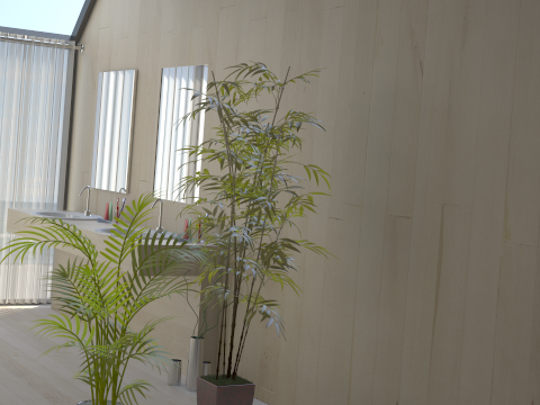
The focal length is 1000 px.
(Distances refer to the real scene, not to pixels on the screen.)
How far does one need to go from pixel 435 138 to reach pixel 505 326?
34.2 inches

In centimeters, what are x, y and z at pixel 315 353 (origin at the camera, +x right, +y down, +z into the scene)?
(23, 75, 498)

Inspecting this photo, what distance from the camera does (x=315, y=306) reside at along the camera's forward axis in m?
5.00

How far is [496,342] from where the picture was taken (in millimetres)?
3942

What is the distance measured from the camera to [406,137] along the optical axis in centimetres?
444

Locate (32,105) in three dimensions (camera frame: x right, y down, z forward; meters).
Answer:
(-1.85, -0.76, 7.69)

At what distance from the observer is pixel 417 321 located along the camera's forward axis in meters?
4.34

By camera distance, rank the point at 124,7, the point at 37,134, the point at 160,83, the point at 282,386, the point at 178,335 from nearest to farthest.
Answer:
the point at 282,386 → the point at 178,335 → the point at 160,83 → the point at 124,7 → the point at 37,134

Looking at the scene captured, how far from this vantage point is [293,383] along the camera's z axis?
202 inches

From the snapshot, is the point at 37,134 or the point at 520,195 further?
the point at 37,134

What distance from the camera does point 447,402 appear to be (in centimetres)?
417

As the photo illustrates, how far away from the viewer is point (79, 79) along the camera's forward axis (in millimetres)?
7874

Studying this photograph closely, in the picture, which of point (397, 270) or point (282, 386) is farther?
point (282, 386)

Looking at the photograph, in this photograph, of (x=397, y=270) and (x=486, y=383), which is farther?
(x=397, y=270)

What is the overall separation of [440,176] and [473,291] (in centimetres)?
52

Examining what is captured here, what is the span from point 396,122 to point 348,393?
4.27 feet

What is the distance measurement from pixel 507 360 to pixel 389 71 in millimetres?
1436

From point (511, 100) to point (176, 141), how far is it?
293 cm

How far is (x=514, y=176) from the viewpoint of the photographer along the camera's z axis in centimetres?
389

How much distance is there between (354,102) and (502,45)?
3.21 ft

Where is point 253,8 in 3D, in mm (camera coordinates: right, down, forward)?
(-93, -1104, 5622)

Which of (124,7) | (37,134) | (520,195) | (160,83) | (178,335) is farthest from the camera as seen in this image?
(37,134)

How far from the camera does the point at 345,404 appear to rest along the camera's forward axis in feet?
15.6
